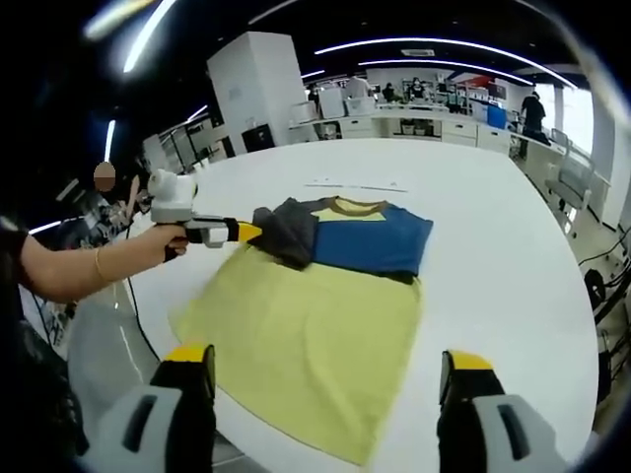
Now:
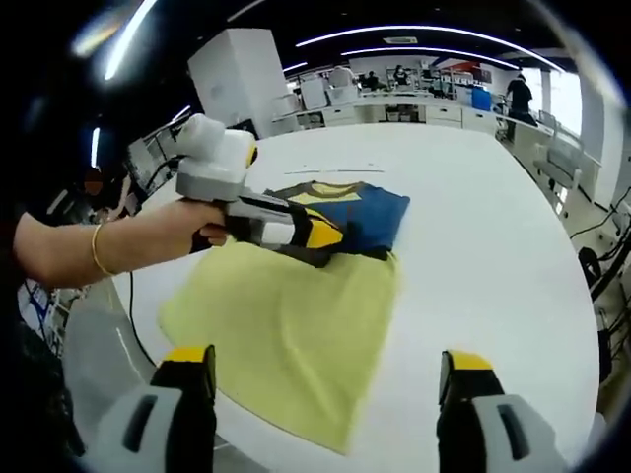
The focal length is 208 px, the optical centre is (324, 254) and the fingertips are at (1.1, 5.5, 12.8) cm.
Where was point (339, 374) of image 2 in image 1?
[362, 393]
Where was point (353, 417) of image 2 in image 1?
[377, 434]
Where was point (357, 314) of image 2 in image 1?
[382, 336]
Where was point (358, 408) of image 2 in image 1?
[382, 426]
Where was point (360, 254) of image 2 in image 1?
[385, 277]
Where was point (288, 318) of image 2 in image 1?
[311, 334]
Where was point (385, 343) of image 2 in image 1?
[409, 365]
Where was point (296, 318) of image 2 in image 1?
[320, 335]
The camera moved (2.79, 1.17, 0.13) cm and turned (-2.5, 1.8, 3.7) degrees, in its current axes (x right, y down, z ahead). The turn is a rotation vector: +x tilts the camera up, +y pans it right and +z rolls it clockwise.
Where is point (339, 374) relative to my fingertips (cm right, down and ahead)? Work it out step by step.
In image 1: (362, 393)
Lens distortion: too large to triangulate
Estimated depth ≈ 17.8 cm
Right of the camera ≈ 1.5 cm
Down from the camera ≈ 11.8 cm
From the fingertips = (right, down, depth) − fingertips = (1.5, 11.8, 17.8) − (1.1, 5.5, 12.8) = (0.4, 6.3, 5.0) cm
Is that point where the fingertips would close? no
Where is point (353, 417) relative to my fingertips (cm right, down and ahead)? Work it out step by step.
In image 1: (377, 434)
Lens distortion: too large to triangulate
Estimated depth ≈ 14.4 cm
Right of the camera ≈ 2.6 cm
Down from the camera ≈ 14.7 cm
From the fingertips = (right, down, depth) − fingertips = (2.6, 14.7, 14.4) − (1.1, 5.5, 12.8) = (1.5, 9.2, 1.6) cm
Is that point where the fingertips would close? no
